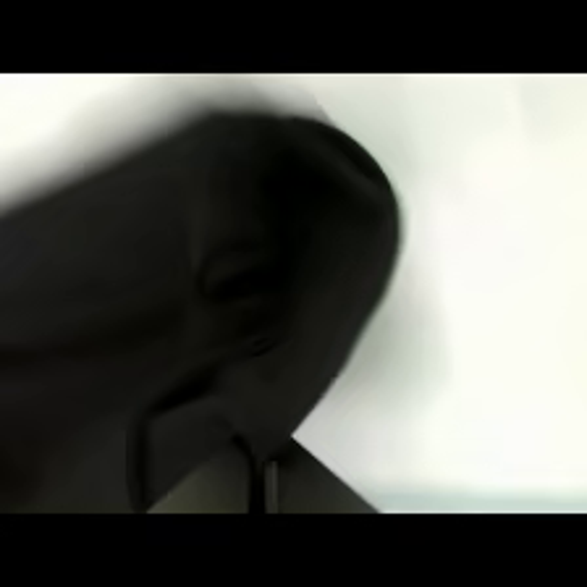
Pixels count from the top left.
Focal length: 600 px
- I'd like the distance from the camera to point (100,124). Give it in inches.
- 11 inches
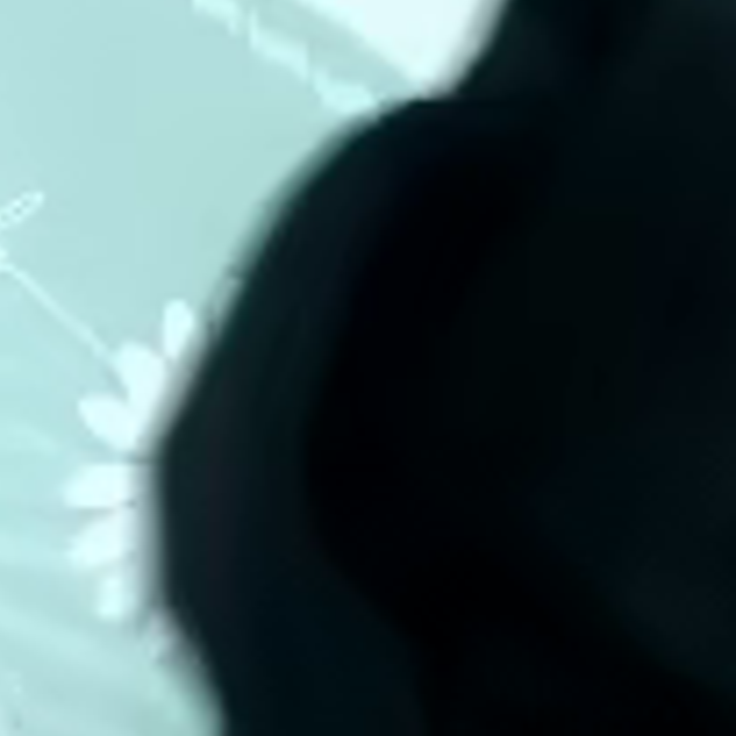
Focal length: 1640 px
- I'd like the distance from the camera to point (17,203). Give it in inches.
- 23 inches
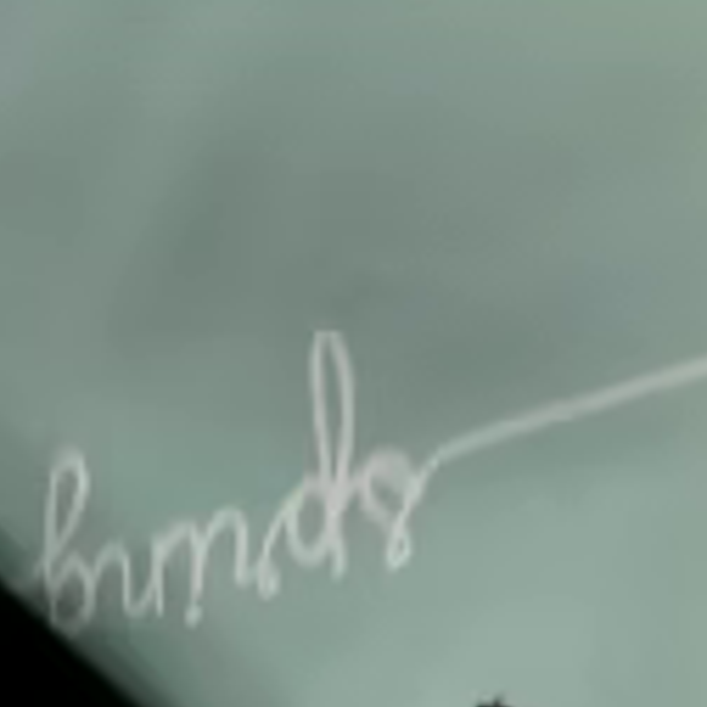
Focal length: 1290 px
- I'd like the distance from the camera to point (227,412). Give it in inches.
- 10 inches
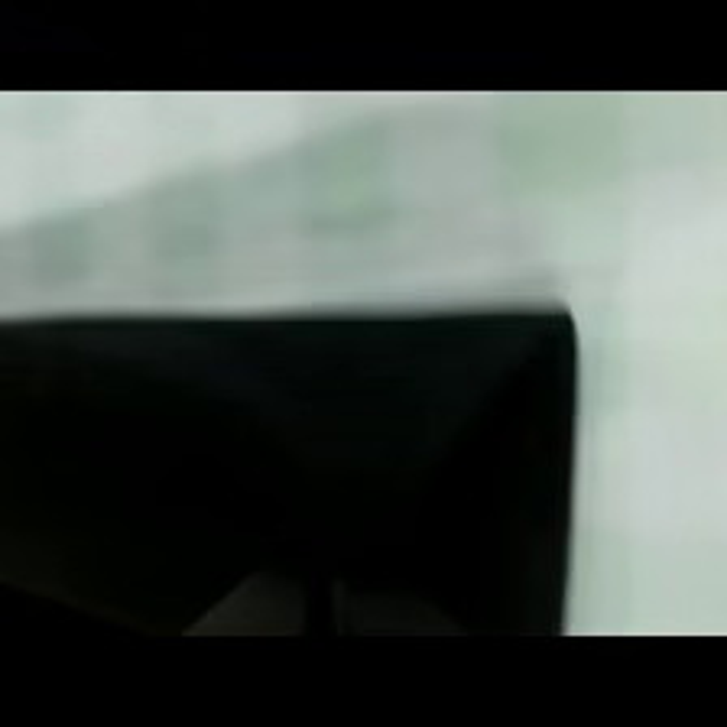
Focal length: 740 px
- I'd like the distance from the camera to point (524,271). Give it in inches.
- 10 inches
